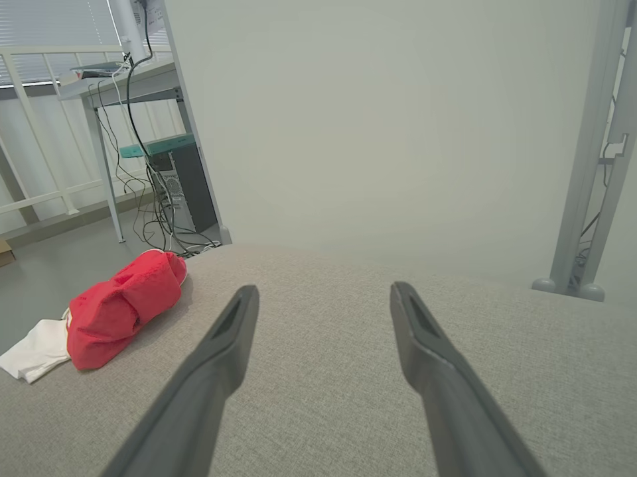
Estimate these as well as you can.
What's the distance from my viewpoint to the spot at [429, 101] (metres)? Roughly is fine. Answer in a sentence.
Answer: The distance between the lens and the spot at [429, 101] is 0.62 m.
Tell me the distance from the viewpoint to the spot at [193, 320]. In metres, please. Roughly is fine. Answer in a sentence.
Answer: The spot at [193, 320] has a depth from the camera of 0.38 m.
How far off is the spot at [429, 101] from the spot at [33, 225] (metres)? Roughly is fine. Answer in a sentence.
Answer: In the real scene, the spot at [33, 225] and the spot at [429, 101] are separated by 2.71 m, point to point.
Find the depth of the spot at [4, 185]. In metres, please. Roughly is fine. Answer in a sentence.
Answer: The distance between the lens and the spot at [4, 185] is 2.10 m.
